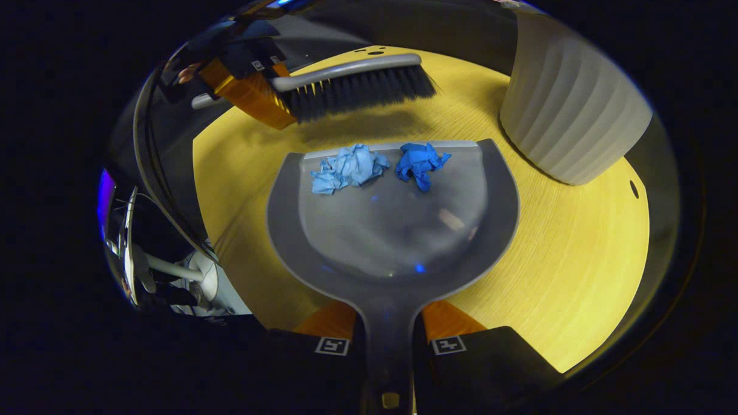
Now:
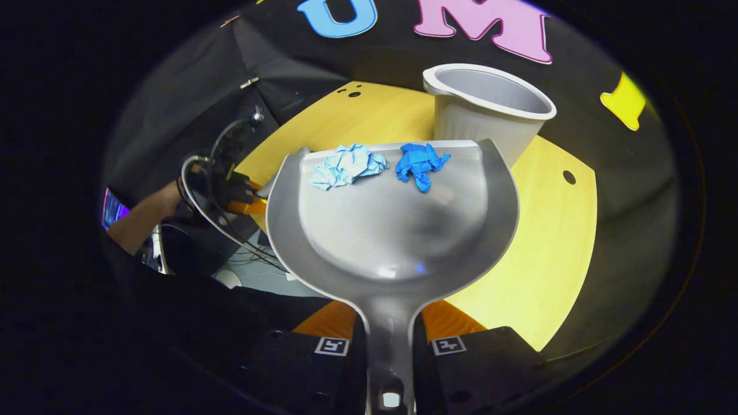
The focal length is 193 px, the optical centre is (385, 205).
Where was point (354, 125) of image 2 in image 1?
hidden
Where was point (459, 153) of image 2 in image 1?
moved
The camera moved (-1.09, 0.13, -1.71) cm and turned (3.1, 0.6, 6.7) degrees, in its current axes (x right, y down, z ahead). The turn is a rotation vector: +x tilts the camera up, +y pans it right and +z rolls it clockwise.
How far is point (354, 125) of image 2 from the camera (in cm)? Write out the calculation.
In image 1: hidden, so can't triangulate
Estimated depth ~ 45.3 cm
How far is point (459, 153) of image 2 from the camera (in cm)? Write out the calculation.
In image 1: it moved, so can't triangulate
Estimated depth ~ 18.2 cm
